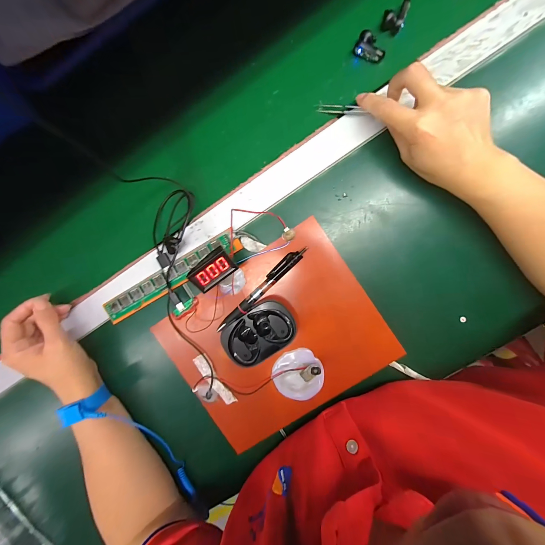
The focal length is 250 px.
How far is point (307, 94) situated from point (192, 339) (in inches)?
13.24

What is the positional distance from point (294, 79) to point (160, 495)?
551mm

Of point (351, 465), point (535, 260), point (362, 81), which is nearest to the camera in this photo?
point (351, 465)

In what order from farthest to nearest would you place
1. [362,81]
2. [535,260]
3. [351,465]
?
1. [362,81]
2. [535,260]
3. [351,465]

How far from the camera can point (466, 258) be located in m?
0.303

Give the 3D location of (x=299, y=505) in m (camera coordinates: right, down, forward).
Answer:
(0.024, 0.205, 0.221)

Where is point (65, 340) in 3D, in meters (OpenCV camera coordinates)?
(-0.254, 0.084, 0.309)

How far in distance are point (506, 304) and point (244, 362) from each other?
0.315 meters

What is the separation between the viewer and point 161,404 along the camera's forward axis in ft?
1.188

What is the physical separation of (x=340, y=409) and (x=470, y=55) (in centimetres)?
42.8

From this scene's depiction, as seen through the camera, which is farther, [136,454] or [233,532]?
[136,454]

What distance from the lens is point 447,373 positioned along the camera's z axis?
0.308 meters

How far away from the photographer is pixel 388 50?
0.288 meters

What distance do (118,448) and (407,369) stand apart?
1.230ft

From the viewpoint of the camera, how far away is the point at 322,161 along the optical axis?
308 mm

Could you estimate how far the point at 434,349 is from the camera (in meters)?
0.313

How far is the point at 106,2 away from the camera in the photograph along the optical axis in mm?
277

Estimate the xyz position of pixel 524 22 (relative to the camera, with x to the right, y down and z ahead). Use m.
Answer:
(0.275, -0.274, 0.275)

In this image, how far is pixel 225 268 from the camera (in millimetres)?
272

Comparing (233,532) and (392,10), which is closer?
(233,532)

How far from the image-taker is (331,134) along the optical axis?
304 mm

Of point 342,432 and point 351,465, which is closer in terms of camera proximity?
point 351,465

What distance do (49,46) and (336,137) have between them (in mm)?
346
